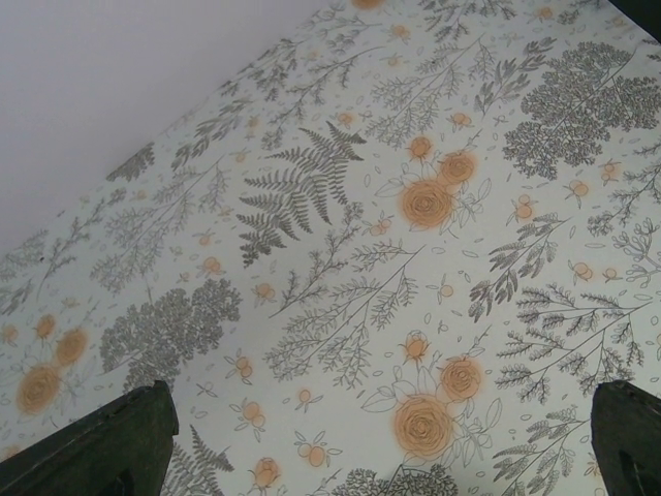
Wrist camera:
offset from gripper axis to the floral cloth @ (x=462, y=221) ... 67 mm to the right, 62 mm down
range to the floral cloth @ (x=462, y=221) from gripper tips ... 279 mm
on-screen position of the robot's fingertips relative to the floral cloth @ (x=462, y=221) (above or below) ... below
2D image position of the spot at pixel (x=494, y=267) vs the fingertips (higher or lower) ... higher
